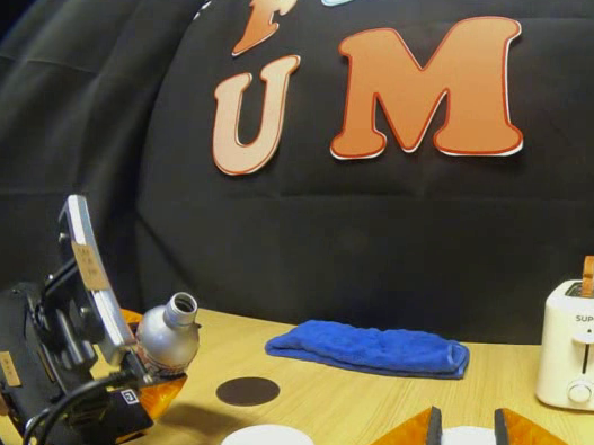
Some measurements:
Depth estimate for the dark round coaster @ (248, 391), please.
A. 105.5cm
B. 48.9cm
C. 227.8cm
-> B.
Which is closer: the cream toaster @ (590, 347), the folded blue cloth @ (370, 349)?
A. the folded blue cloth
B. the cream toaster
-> B.
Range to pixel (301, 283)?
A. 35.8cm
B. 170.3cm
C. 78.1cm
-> C.
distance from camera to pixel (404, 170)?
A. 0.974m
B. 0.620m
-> B.
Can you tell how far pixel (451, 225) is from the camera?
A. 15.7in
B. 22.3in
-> B.
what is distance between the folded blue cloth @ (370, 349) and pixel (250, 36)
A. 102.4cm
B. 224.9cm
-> A.
